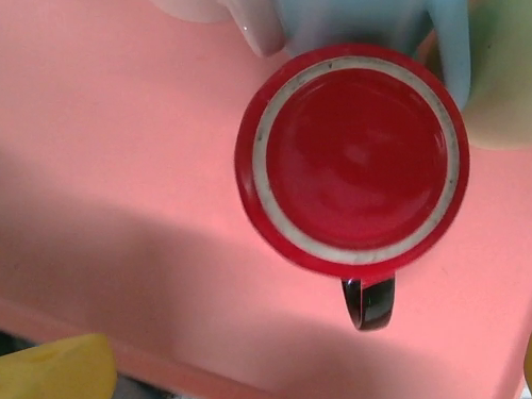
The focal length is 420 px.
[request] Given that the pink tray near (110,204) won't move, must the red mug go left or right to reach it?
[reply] Left
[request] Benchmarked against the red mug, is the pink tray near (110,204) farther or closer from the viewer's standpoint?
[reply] Farther
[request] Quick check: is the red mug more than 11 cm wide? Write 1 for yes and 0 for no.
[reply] 0
